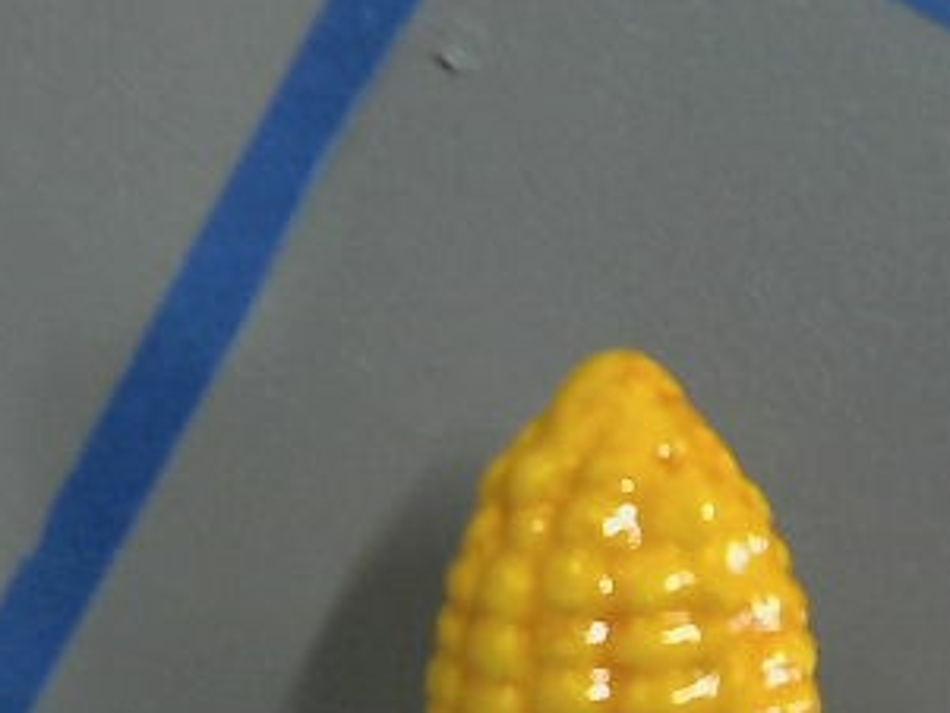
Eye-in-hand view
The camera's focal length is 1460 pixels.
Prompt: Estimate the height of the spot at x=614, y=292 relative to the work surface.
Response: Measured up from the work surface, the spot at x=614, y=292 is at 0 millimeters.

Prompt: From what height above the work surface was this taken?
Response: The camera is 176 millimeters above the work surface.

